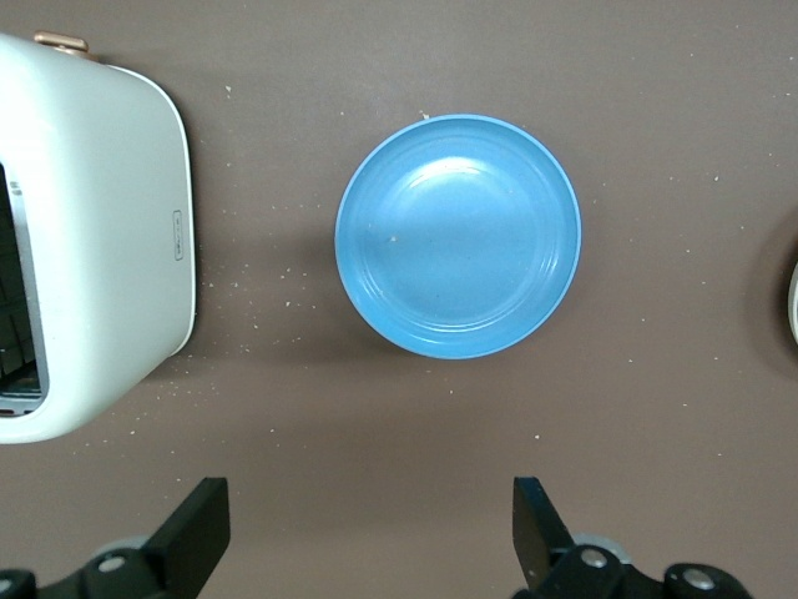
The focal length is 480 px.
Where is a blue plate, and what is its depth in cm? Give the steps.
Location: (458, 238)
Opposite edges: (334, 237), (580, 237)
Apparent size = 580 - 334 = 246 px
True size ≈ 19.8 cm
Depth = focal length × true size / apparent size = 480 × 19.8 / 246 = 38.6 cm
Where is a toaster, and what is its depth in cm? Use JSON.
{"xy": [94, 238], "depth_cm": 26.0}
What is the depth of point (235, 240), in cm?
40.6
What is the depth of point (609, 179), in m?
0.405
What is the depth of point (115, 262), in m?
0.280
